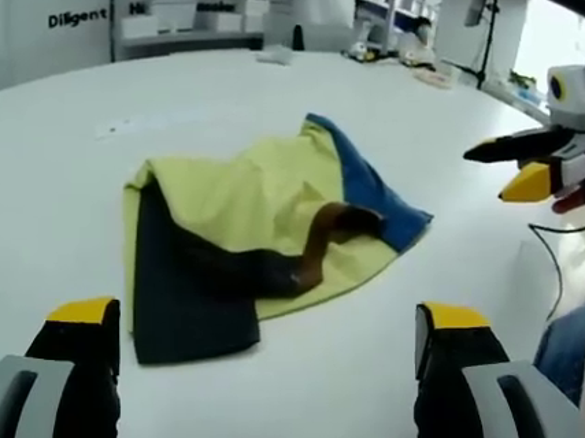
Find the depth of the garment at column 250, row 208. Answer: 25.9 centimetres
What is the depth value of the spot at pixel column 165, row 249? Answer: 23.0 centimetres
How far is the spot at pixel column 204, row 145 from me, looking through this camera? Answer: 38.4 centimetres
Is the spot at pixel column 459, row 278 or the spot at pixel column 233, row 10 the nearer one? Answer: the spot at pixel column 459, row 278
Can you tell if the spot at pixel column 296, row 349 is closer to the camera than the spot at pixel column 452, row 360? Answer: no
